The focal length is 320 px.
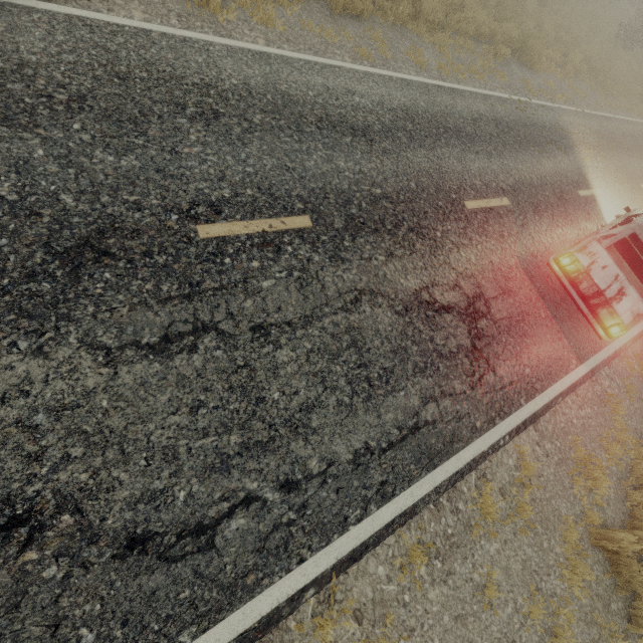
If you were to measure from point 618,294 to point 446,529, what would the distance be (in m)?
4.88

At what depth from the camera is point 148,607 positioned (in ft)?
8.04

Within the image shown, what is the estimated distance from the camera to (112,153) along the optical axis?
361cm

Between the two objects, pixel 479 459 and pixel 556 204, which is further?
pixel 556 204

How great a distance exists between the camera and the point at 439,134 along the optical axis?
22.4 feet

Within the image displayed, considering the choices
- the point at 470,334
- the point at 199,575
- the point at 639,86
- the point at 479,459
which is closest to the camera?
the point at 199,575

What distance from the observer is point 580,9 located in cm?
1848

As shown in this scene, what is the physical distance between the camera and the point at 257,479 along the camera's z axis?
3.04 m

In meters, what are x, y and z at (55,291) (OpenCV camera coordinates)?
(-2.38, -0.27, 2.88)

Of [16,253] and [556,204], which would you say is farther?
[556,204]

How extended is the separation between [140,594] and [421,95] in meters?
9.35

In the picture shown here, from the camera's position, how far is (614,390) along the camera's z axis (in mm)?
6375

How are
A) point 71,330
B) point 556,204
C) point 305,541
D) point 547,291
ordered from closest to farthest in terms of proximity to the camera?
1. point 71,330
2. point 305,541
3. point 547,291
4. point 556,204

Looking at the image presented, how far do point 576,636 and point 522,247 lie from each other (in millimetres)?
6008

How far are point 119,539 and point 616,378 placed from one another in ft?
28.2

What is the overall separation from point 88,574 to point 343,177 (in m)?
5.31

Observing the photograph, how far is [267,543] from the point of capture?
2918 millimetres

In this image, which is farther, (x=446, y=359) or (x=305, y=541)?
(x=446, y=359)

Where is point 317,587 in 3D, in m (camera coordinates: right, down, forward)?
(-0.03, 2.51, 3.04)

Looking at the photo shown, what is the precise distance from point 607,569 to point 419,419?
149 inches

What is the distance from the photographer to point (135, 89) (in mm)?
4094

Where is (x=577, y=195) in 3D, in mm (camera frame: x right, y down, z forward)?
(6773, -3340, 8516)

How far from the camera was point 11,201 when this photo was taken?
9.86ft
